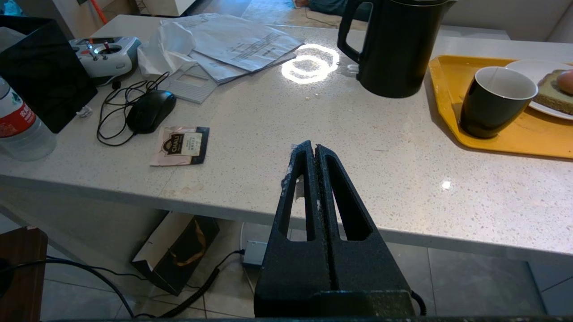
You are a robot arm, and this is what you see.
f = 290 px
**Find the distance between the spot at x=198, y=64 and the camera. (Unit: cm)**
67.5

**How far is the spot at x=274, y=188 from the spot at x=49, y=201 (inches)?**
23.0

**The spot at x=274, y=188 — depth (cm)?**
45.9

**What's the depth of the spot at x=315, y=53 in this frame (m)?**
0.718

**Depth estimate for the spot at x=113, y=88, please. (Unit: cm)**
61.7

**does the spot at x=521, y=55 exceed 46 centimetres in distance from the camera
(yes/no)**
yes

